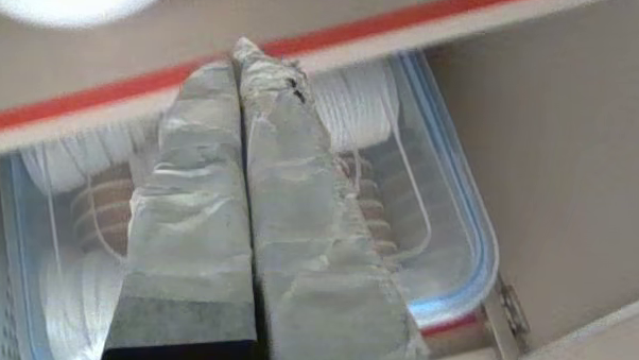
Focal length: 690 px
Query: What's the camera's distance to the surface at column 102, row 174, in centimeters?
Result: I'd say 48.0 centimeters.
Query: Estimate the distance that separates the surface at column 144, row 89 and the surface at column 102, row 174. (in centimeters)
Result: Somewhere around 23.6 centimeters.
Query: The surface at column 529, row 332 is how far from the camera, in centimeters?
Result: Looks like 46.6 centimeters.
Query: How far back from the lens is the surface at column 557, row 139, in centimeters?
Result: 35.2 centimeters, roughly.
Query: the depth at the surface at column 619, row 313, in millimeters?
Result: About 347 millimeters from the camera.
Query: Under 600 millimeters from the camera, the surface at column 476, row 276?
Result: yes
